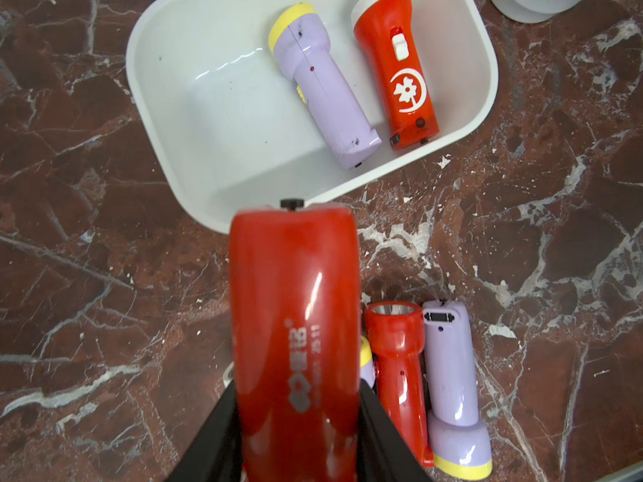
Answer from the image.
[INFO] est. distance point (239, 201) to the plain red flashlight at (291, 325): 7.5 in
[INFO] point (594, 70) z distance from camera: 11.7 in
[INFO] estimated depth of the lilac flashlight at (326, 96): 8.6 in
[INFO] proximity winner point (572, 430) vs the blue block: blue block not found
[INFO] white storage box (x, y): (149, 104)
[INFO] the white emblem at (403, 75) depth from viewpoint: 8.9 in
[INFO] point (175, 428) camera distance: 8.8 in
